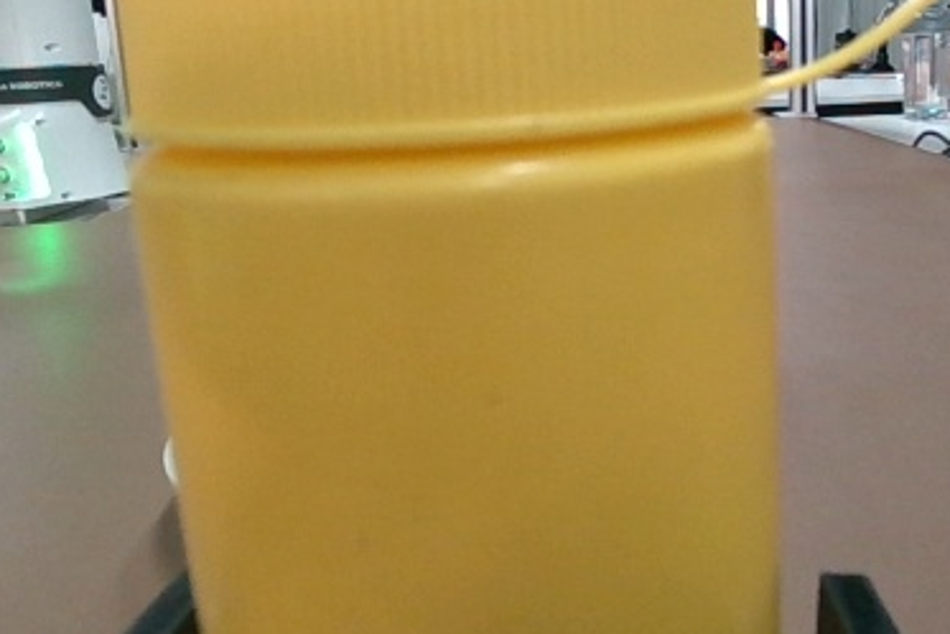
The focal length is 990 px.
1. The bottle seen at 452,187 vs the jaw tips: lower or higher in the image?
higher
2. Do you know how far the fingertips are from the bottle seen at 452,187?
107 mm
